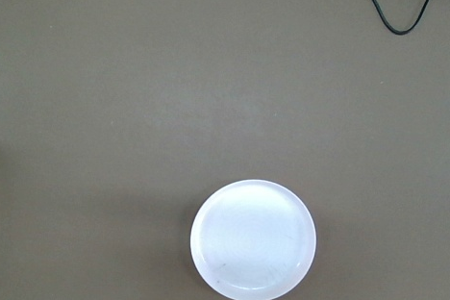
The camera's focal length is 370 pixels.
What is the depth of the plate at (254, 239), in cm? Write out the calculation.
Real size ≈ 18.5 cm
Edge pixels: (190, 241), (315, 241)
Apparent size = 315 − 190 = 125 px
Depth = focal length × real size / apparent size = 370 × 18.5 / 125 = 54.8 cm
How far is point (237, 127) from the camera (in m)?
0.55
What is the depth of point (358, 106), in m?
0.54
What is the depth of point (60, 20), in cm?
53.9
